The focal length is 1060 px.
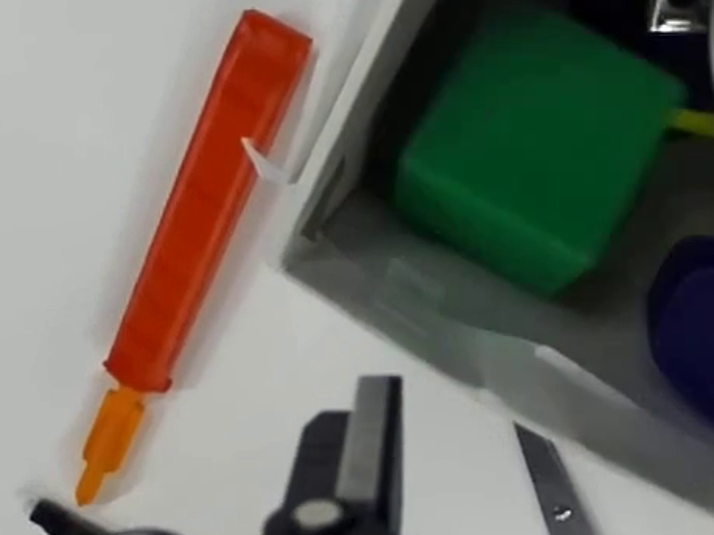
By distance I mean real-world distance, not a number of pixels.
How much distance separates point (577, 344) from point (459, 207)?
0.05 metres

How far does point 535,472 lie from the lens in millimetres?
350

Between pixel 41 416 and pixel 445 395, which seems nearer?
pixel 445 395

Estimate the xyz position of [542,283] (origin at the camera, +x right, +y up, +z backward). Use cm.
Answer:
(4.6, -0.4, -26.0)

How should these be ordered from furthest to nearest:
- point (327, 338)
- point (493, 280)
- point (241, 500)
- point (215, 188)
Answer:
point (241, 500) → point (327, 338) → point (215, 188) → point (493, 280)

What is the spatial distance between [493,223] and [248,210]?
11.2 centimetres

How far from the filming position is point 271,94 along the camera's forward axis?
0.31m

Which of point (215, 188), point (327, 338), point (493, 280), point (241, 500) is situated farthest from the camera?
point (241, 500)

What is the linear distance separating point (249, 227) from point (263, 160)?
1.16 inches

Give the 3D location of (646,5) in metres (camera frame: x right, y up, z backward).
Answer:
(0.075, 0.068, -0.273)

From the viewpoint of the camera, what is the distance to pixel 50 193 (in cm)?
35.7

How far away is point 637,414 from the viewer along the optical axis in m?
0.25

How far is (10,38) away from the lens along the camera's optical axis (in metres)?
0.34

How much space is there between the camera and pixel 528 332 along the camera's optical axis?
0.26m

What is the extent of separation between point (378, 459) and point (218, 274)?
0.23 meters

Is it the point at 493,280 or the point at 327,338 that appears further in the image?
the point at 327,338

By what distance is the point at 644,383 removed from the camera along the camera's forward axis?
0.26 m

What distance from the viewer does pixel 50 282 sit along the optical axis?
1.213 feet

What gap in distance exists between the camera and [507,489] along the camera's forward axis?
1.175 feet

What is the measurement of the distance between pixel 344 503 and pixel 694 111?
197 mm

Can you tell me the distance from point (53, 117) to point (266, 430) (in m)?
0.12

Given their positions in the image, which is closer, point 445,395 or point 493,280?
point 493,280

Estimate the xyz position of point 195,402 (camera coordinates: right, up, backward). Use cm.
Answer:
(-5.5, -4.7, -37.5)
